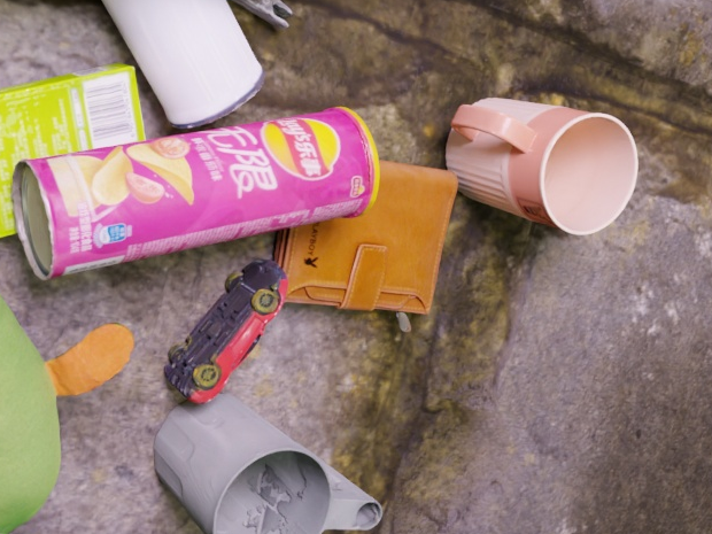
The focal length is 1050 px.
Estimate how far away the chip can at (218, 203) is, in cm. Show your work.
Opposite edges: (14, 221), (376, 149)
Actual size across the line of sight ≈ 21.9 cm
Apparent size = √((376 - 14)² + (221 - 149)²) = 369 px
Depth = focal length × actual size / apparent size = 1050 × 21.9 / 369 = 62.3 cm
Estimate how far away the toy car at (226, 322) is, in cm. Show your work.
Opposite edges: (279, 266), (177, 392)
Actual size across the line of sight ≈ 10.7 cm
Apparent size = √((279 - 177)² + (392 - 266)²) = 162 px
Depth = focal length × actual size / apparent size = 1050 × 10.7 / 162 = 69.4 cm
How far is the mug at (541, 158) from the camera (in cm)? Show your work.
Opposite edges: (445, 150), (637, 182)
Actual size across the line of sight ≈ 13.5 cm
Apparent size = √((637 - 445)² + (182 - 150)²) = 195 px
Depth = focal length × actual size / apparent size = 1050 × 13.5 / 195 = 72.7 cm
